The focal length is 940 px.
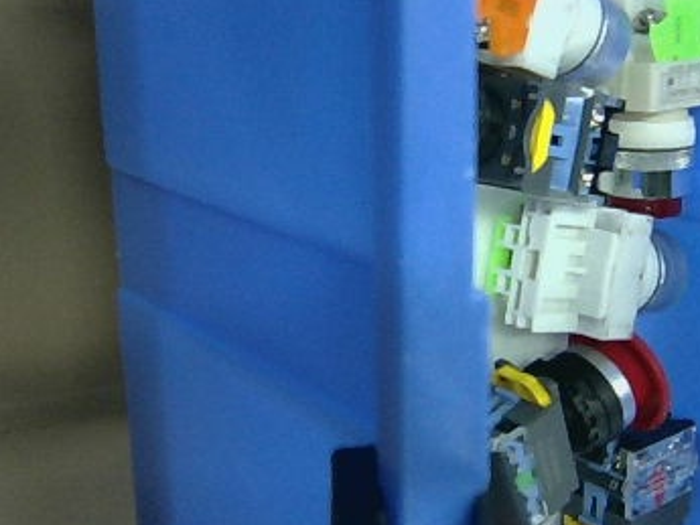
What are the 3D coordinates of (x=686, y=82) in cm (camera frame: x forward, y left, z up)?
(28.5, -10.2, 5.5)

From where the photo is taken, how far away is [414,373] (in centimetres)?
12.2

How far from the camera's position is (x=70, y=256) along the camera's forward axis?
1.002 feet

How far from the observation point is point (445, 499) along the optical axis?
0.128m

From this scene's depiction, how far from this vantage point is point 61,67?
0.293 m

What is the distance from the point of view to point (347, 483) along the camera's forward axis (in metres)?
0.130

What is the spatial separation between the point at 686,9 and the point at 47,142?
0.662 feet

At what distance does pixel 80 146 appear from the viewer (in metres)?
0.300

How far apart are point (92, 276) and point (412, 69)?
0.221 m

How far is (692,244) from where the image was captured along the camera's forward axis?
32.1cm

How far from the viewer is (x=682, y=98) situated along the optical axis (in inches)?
11.21

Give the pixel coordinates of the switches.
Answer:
[599, 248]

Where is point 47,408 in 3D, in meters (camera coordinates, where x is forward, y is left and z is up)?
(0.314, 0.101, -0.048)
